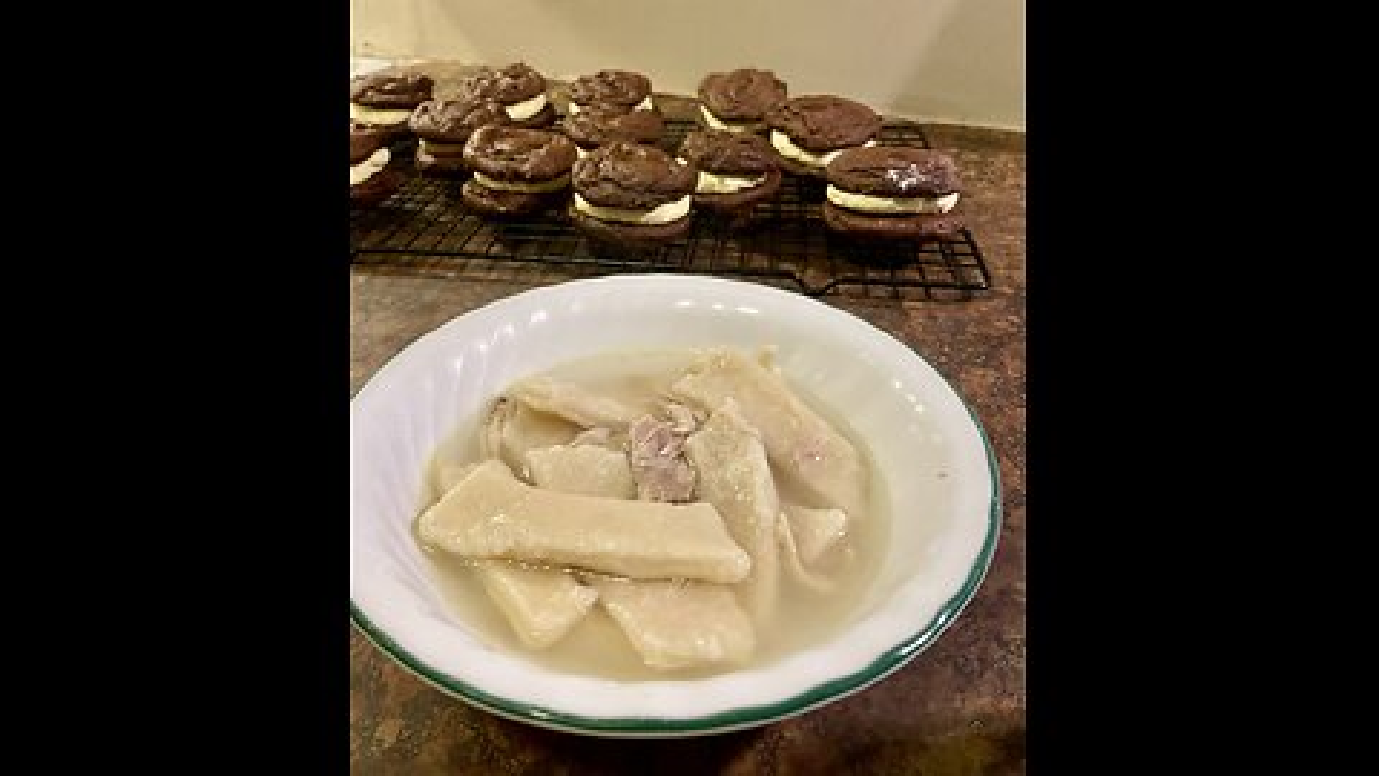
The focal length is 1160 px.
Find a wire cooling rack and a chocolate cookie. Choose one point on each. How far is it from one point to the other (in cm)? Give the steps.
Wire cooling rack: pixel (702, 248), depth ≈ 63.7 cm
Chocolate cookie: pixel (892, 194), depth ≈ 59.1 cm
Difference in the image plane ≈ 9.9 cm
Depth difference = 63.7 - 59.1 = 4.6 cm
Total distance = √(difference in the image plane² + depth difference²) = √(9.9² + 4.6²) = 10.9 cm
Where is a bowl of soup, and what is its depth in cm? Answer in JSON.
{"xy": [662, 504], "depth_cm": 36.7}
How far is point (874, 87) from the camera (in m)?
0.859
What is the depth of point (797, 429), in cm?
41.6
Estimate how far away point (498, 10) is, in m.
0.869
